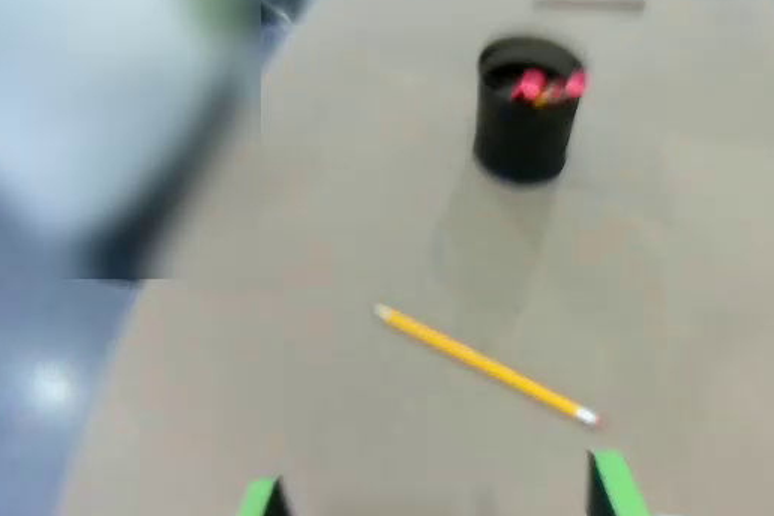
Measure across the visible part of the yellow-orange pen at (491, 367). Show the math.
Actual size ≈ 18.2 cm
Opposite edges: (376, 309), (599, 422)
Apparent size = √((599 - 376)² + (422 - 309)²) = 250 px
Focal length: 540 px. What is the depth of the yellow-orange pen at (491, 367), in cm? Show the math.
Distance = focal length × actual size / apparent size = 540 × 18.2 / 250 = 39.3 cm
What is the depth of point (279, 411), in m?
0.381
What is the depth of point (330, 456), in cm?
36.8
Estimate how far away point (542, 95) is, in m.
0.344
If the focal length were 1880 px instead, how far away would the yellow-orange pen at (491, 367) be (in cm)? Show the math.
Distance = focal length × actual size / apparent size = 1880 × 18.2 / 250 = 136.9 cm
